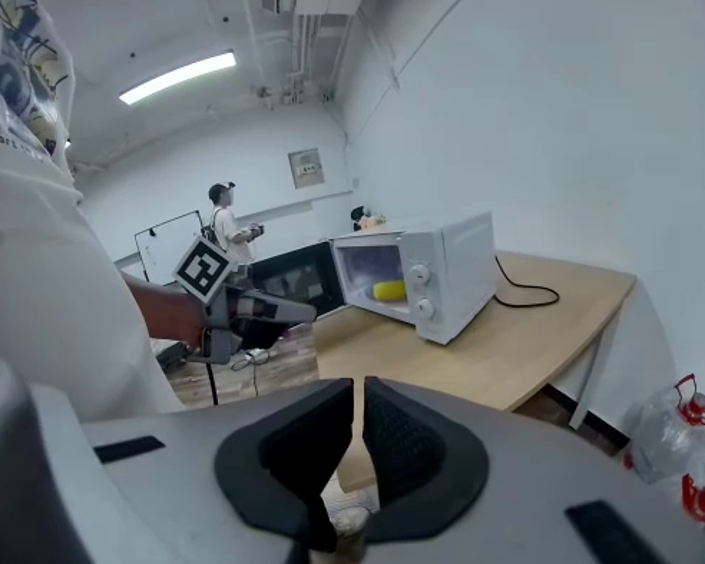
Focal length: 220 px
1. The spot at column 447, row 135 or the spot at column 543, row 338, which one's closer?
The spot at column 543, row 338
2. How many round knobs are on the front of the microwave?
There are two round knobs on the front of the microwave.
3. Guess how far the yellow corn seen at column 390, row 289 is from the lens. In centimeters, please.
Approximately 60 cm
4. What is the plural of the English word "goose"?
Geese
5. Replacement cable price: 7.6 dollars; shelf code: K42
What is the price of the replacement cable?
The replacement cable costs 7.6 dollars.
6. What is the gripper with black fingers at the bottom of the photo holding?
Nothing
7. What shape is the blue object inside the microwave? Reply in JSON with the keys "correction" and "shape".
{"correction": "The object inside the microwave is yellow, not blue.", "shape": "long and rounded"}
